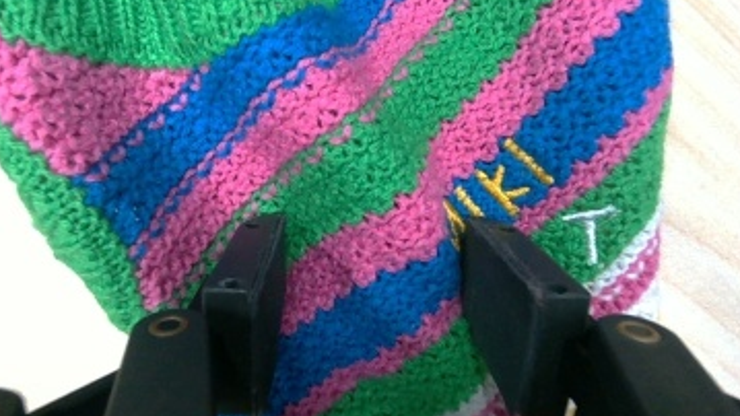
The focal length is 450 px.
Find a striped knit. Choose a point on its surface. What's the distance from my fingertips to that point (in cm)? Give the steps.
Where the fingertips would meet: pixel (364, 242), depth: about 11.2 cm
Striped knit: pixel (337, 155), depth: about 8.8 cm
Ahead = object depth - fingertip depth = 8.8 - 11.2 = -2.4 cm
Right of the fingertips: about -0.7 cm
Down from the fingertips: about -1.8 cm
Distance = sqrt(ahead^2 + right^2 + down^2) = sqrt((-2.4)^2 + (-0.7)^2 + (-1.8)^2) = 3.1 cm
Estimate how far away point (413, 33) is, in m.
0.09
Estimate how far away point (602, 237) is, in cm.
9.0
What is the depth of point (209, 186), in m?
0.09
